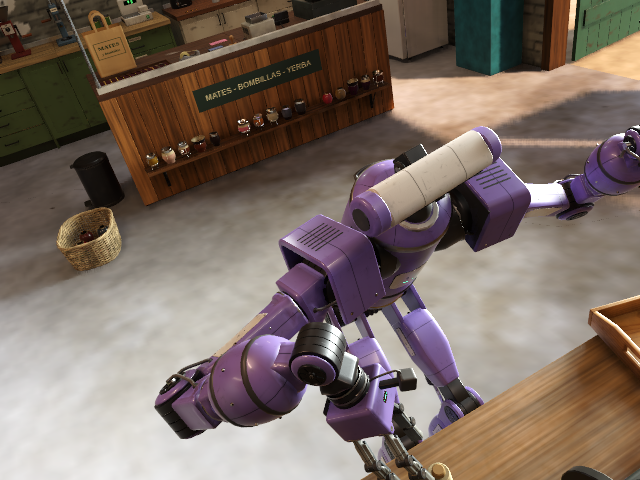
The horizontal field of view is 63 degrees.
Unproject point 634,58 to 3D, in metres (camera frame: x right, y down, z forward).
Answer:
(2.655, -1.532, 4.430)

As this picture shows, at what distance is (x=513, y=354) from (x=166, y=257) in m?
2.116

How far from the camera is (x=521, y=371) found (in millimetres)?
2126

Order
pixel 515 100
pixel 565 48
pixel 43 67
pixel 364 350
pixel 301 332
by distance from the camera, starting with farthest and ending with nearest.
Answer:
1. pixel 43 67
2. pixel 565 48
3. pixel 515 100
4. pixel 364 350
5. pixel 301 332

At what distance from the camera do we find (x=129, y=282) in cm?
314.6

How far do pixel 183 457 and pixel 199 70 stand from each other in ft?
8.351

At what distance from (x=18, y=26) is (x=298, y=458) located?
17.131 ft

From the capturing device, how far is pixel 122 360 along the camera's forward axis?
2.611m

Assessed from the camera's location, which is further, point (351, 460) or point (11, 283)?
point (11, 283)

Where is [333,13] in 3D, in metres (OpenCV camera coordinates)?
(0.100, -1.670, 3.870)

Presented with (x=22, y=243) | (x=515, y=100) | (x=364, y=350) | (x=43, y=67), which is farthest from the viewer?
(x=43, y=67)

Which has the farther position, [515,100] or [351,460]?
[515,100]

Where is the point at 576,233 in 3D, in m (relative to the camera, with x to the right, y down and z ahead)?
(1.344, -0.034, 2.750)

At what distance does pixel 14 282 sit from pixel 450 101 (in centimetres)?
354.4

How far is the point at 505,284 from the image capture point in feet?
8.344

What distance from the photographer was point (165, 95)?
357.5 centimetres

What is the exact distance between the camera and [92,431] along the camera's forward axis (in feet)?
7.497

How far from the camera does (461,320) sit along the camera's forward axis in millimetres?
2408

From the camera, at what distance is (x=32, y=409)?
96.70 inches

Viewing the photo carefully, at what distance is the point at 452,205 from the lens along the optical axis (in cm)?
110.7

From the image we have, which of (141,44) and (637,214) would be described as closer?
(637,214)

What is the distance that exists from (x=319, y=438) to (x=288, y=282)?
4.033 feet

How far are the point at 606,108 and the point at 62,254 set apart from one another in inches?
156.42
